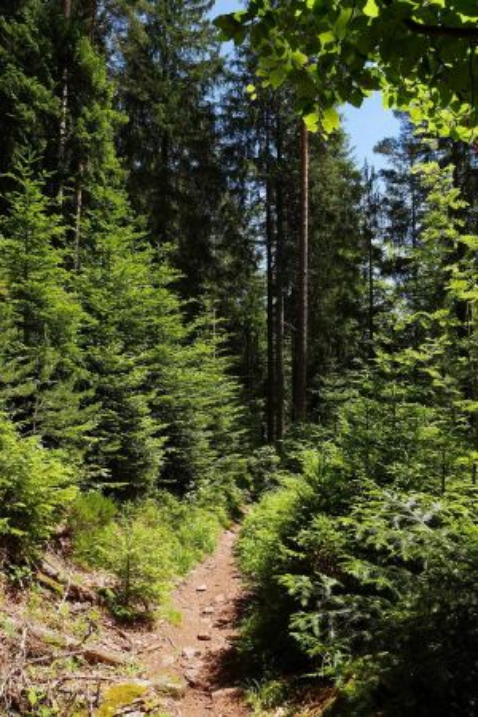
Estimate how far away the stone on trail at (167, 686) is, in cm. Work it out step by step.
Edge pixels: (153, 680), (185, 693)
Real span ≈ 32.5 cm
Apparent span = √((185 − 153)² + (693 − 680)²) = 35 px
Focal length ≈ 550 px
Depth = focal length × real span ÷ apparent span = 550 × 32.5 ÷ 35 = 510.7 cm
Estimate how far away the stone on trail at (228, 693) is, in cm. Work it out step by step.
Edge pixels: (211, 695), (241, 691)
Real span ≈ 29.3 cm
Apparent span = √((241 − 211)² + (695 − 691)²) = 30 px
Depth = focal length × real span ÷ apparent span = 550 × 29.3 ÷ 30 = 537.2 cm
